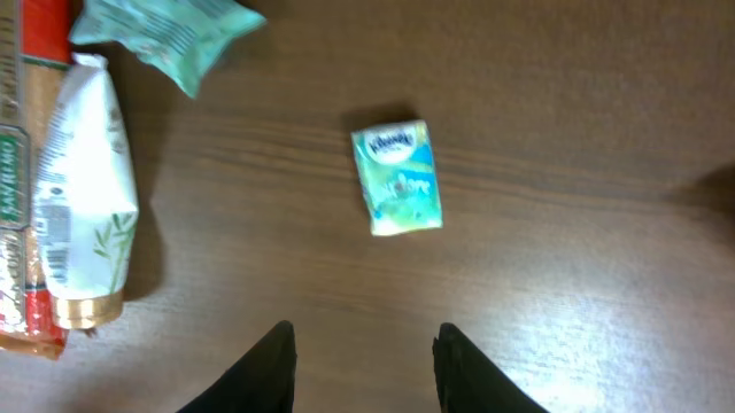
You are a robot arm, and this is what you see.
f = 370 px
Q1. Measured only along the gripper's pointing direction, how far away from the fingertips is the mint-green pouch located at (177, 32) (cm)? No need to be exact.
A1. About 21 centimeters

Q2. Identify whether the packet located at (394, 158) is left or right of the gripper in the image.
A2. Right

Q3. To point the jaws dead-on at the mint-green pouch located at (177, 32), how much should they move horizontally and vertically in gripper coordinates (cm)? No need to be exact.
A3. 13 centimeters to the left; 7 centimeters up

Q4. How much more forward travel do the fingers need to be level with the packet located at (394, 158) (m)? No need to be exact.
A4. About 0.17 meters

